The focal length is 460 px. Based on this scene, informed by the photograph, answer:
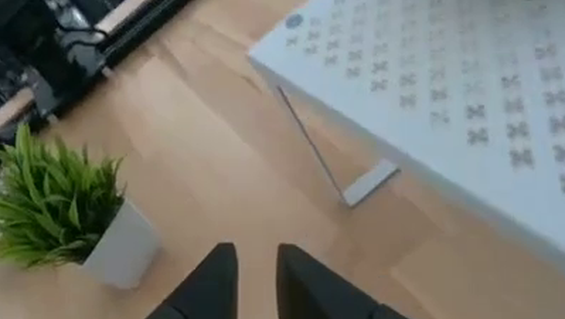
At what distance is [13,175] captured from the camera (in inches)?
13.63

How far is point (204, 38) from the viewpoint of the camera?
660mm

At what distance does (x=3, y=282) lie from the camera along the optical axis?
0.496 m

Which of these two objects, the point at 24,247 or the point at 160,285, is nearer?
the point at 24,247

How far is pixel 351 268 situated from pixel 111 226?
0.652 ft

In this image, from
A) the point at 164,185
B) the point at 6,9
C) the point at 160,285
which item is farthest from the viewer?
the point at 6,9

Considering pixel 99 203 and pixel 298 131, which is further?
pixel 298 131

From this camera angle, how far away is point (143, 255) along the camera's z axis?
414 millimetres

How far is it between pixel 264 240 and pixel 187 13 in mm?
478

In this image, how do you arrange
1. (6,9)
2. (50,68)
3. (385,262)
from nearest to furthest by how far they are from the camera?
(385,262), (6,9), (50,68)

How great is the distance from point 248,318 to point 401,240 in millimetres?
128

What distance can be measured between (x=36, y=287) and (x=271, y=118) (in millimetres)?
317

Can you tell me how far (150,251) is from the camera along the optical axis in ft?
1.379

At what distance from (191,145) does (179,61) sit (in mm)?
190

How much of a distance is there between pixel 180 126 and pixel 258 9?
215mm

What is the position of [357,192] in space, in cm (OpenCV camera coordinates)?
(6.0, 2.7, 38.9)

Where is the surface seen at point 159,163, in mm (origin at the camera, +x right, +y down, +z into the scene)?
(-141, 5, 516)

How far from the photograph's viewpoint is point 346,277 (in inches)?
13.60

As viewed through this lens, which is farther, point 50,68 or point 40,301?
point 50,68

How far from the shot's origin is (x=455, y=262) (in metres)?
0.324

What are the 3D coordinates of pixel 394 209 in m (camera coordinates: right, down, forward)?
(0.084, 0.039, 0.368)

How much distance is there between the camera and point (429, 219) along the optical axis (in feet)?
1.154

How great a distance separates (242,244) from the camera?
39.8 centimetres
